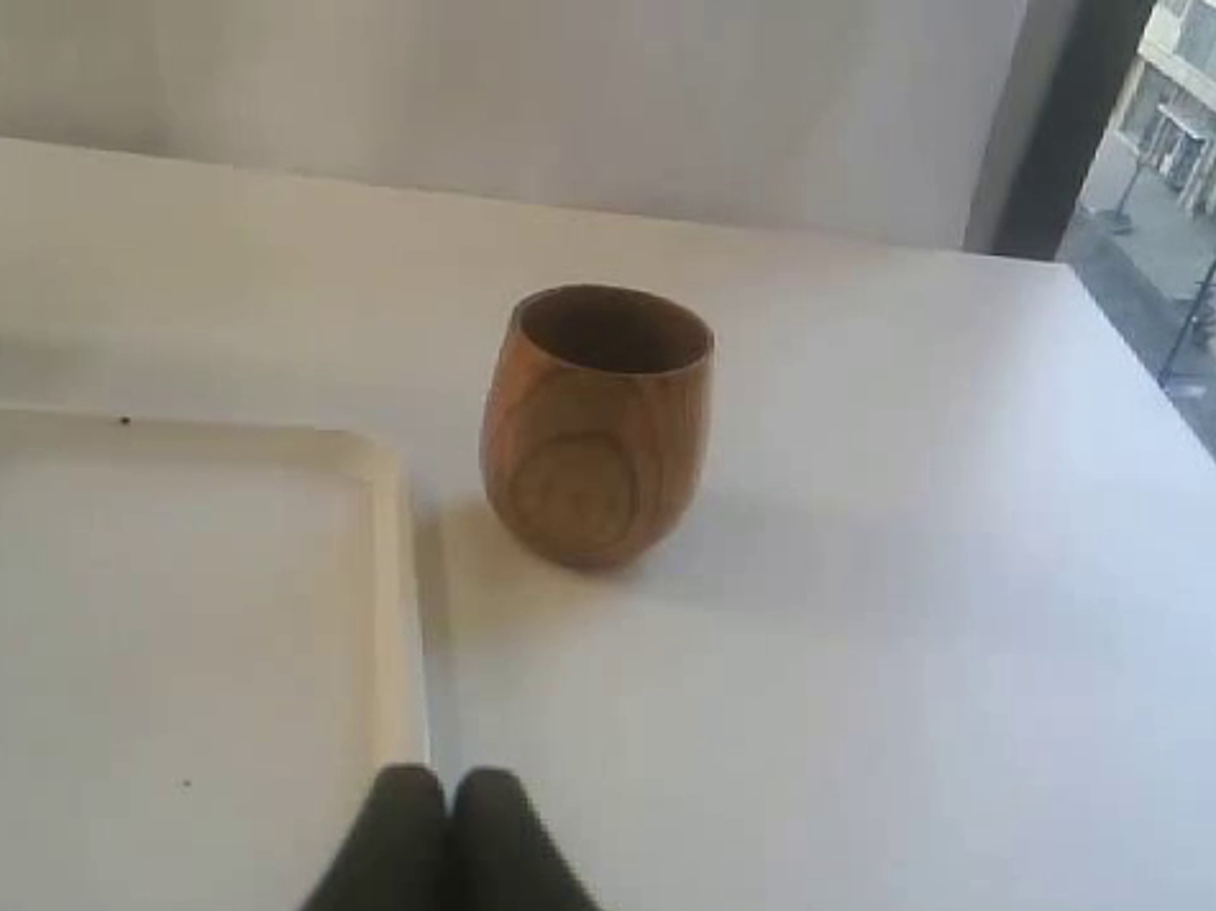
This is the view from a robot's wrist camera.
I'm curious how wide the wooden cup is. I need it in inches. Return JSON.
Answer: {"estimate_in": 2.9}
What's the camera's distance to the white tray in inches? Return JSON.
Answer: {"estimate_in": 14.0}
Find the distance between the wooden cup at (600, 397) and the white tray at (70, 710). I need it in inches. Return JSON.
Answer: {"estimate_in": 7.2}
